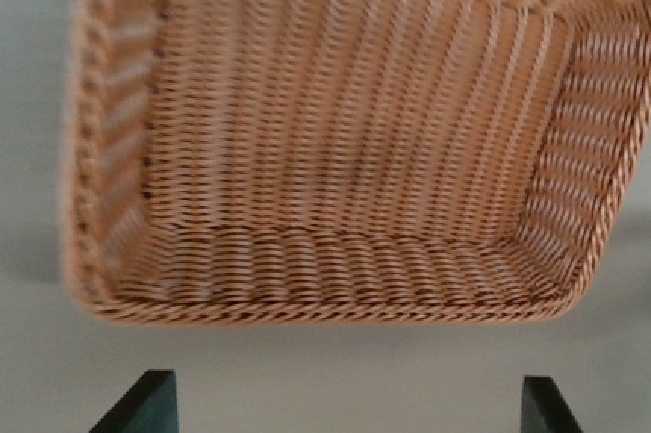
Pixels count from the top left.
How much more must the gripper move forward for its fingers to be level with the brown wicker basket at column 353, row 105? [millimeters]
around 216 millimeters
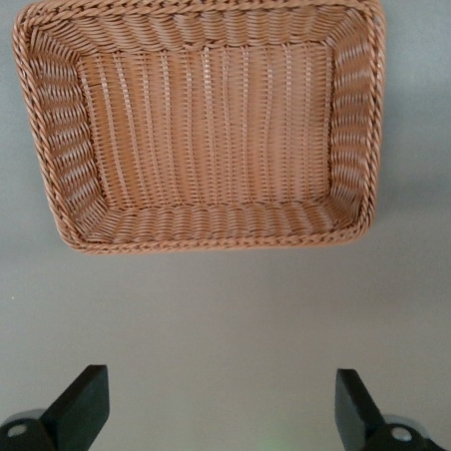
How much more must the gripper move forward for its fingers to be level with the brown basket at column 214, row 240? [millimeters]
around 265 millimeters
